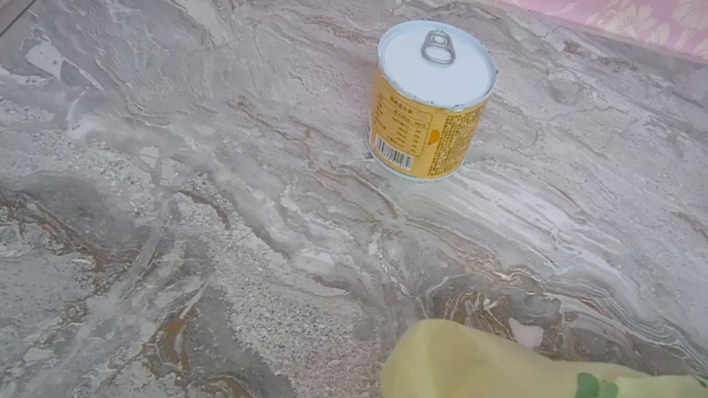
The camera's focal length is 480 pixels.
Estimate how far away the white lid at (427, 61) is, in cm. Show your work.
Real span ~ 7.3 cm
Edges: (379, 47), (494, 81)
Span in pixels = sqrt((494 - 379)**2 + (81 - 47)**2) = 120 px
Distance from the camera = focal length * real span / span in pixels = 480 * 7.3 / 120 = 29.2 cm
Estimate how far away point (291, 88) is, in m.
0.351
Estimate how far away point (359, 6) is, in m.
0.416
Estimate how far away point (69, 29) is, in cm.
34.5
